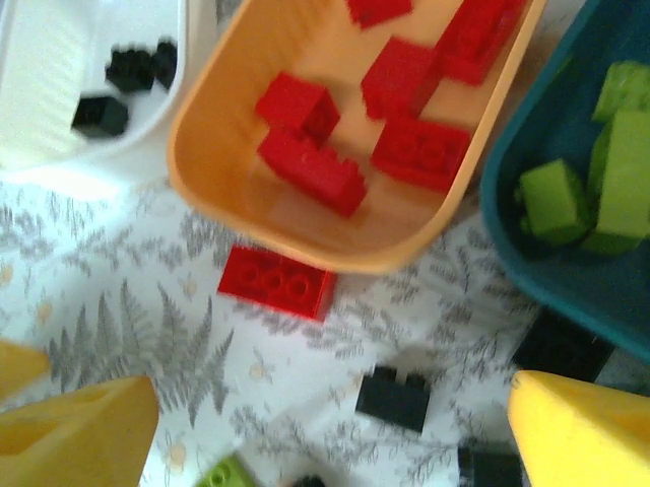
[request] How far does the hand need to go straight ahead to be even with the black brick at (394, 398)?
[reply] 0.065 m
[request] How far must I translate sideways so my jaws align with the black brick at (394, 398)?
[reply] Right 0.030 m
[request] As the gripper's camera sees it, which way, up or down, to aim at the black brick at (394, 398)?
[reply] Down
